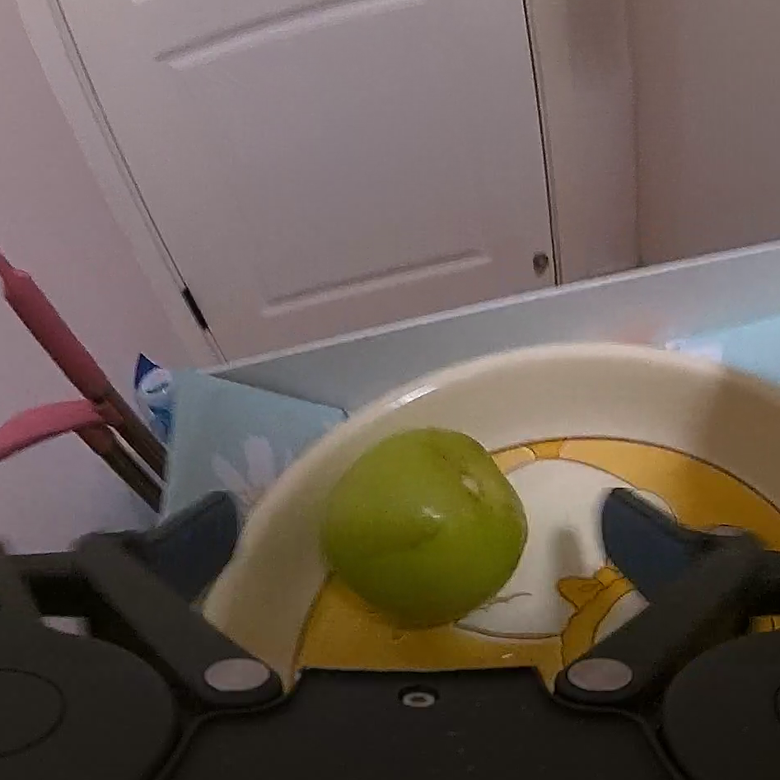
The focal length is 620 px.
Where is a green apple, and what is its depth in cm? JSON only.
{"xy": [424, 530], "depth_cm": 14.0}
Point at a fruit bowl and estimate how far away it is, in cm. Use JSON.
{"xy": [575, 422], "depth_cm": 20.3}
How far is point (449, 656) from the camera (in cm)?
16.1
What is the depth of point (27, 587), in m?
0.08
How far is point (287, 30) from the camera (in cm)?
89.5
